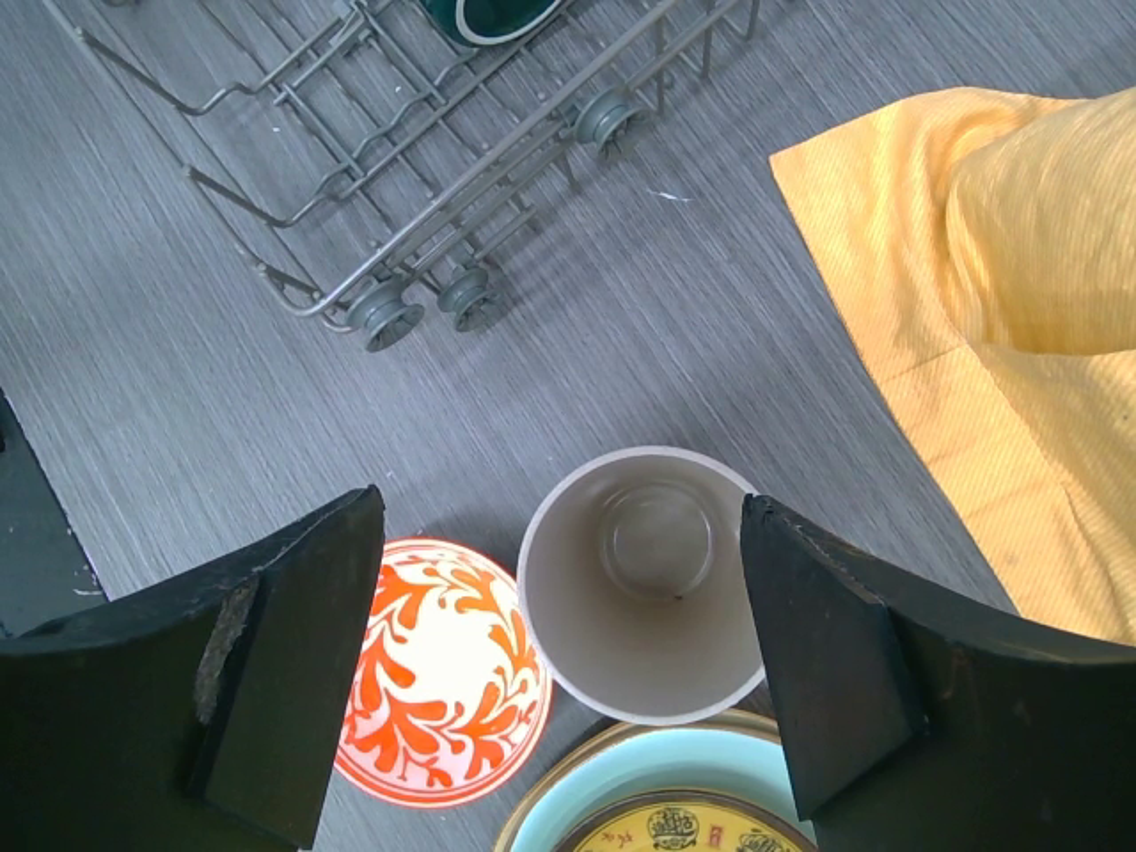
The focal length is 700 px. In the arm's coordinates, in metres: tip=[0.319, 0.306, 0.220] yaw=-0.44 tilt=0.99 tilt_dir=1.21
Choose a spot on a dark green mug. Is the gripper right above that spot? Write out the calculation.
Dark green mug: at (474, 34)
Where the gripper would land: (608, 505)
Offset right in the image: about -0.063 m
Offset up in the image: about 0.222 m
Image right, in the arm's axes = (cos(yaw), sin(yaw)) = (cos(-0.44), sin(-0.44)) = (0.905, -0.426)
Image up, in the arm's axes = (-sin(yaw), cos(yaw)) = (0.426, 0.905)
Move = offset right * image right + offset up * image up = -0.063 * (0.905, -0.426) + 0.222 * (0.426, 0.905) = (0.038, 0.228) m
Target = tip + move = (0.319, 0.306) + (0.038, 0.228) = (0.357, 0.534) m
Length of the move = sqrt(0.038^2 + 0.228^2) = 0.231 m
Lined up (within 0.02 m)? 0.231 >= 0.02, so no
